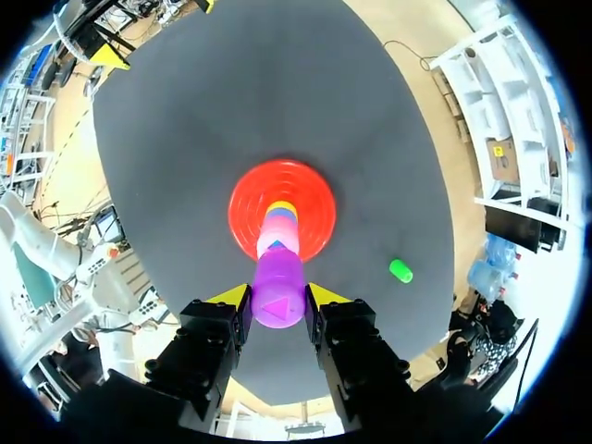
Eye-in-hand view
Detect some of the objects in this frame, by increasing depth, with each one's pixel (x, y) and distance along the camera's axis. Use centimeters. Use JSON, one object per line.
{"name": "pink cup", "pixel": [279, 228], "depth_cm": 19.2}
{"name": "red plate", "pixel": [295, 182], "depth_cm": 28.7}
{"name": "green cylinder", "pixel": [400, 270], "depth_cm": 30.7}

